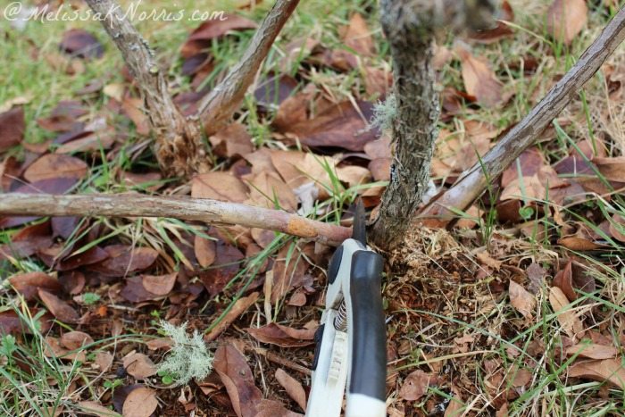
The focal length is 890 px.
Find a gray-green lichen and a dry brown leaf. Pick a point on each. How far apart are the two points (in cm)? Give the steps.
Gray-green lichen: at (186, 355), depth ≈ 65.6 cm
Dry brown leaf: at (338, 127), depth ≈ 79.3 cm
Gap in the image plane ≈ 21.6 cm
Depth gap = 79.3 − 65.6 = 13.7 cm
Total distance = √(gap in the image plane² + depth gap²) = √(21.6² + 13.7²) = 25.6 cm
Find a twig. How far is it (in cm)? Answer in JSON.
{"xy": [280, 360], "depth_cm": 66.7}
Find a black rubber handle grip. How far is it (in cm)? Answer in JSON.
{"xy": [367, 326], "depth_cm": 51.7}
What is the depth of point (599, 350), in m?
0.63
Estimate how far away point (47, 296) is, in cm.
72.2
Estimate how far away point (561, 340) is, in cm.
63.8
